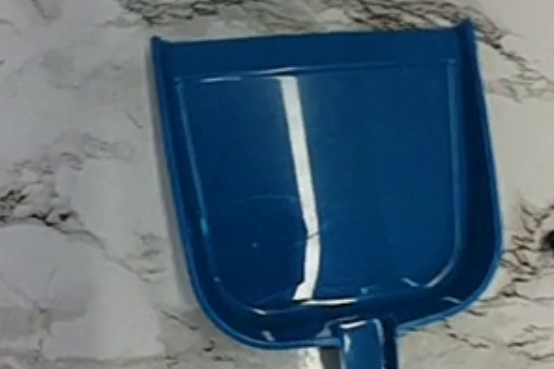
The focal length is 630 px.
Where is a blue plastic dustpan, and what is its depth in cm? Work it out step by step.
Position in the image: (330, 165)
Endpoints: (193, 286), (501, 246)
Apparent span = √((501 - 193)² + (286 - 246)²) = 311 px
Real span ≈ 11.2 cm
Depth = focal length × real span / apparent span = 630 × 11.2 / 311 = 22.7 cm
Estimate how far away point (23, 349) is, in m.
0.199
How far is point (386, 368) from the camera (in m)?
0.214
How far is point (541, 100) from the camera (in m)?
0.269
